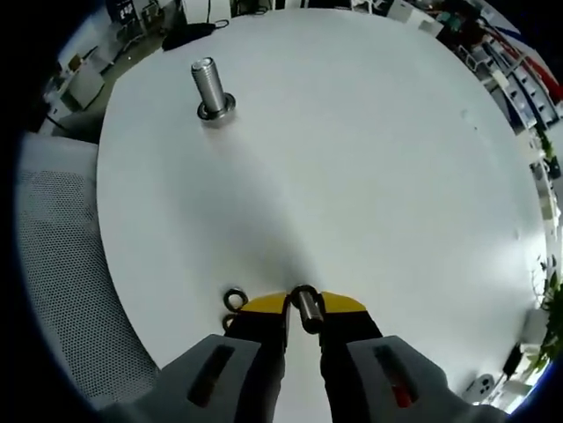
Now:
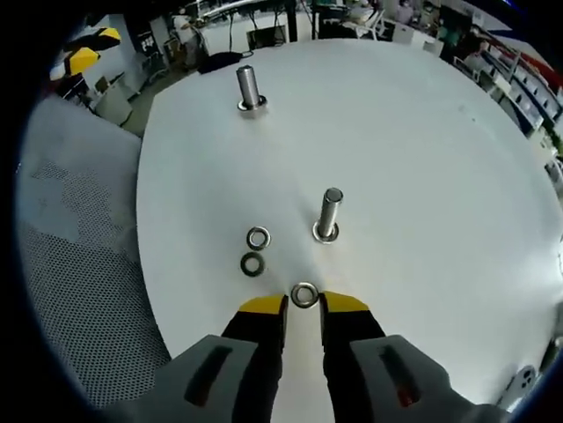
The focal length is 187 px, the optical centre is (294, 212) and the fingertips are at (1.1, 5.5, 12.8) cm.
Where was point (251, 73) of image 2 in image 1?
[212, 70]
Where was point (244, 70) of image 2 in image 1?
[203, 67]
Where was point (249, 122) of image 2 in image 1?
[214, 131]
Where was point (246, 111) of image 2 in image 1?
[209, 120]
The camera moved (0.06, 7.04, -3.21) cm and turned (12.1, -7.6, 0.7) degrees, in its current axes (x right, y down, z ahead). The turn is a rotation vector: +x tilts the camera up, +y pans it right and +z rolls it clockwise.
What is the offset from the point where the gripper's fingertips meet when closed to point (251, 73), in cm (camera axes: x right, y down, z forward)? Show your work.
In image 1: (212, 70)
Lens distortion: too large to triangulate
Depth by eye ≈ 15.7 cm
Right of the camera ≈ -4.7 cm
Down from the camera ≈ -15.0 cm
Offset = (right, down, depth) - fingertips = (-4.7, -15.0, 15.7) - (1.1, 5.5, 12.8) = (-5.8, -20.5, 2.9) cm
Would the fingertips close on that exact spot? no
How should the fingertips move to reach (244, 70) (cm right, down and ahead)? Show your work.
In image 1: (203, 67)
Lens distortion: too large to triangulate
Depth by eye ≈ 15.1 cm
Right of the camera ≈ -5.3 cm
Down from the camera ≈ -15.1 cm
Offset = (right, down, depth) - fingertips = (-5.3, -15.1, 15.1) - (1.1, 5.5, 12.8) = (-6.4, -20.6, 2.3) cm
Would the fingertips close on that exact spot? no
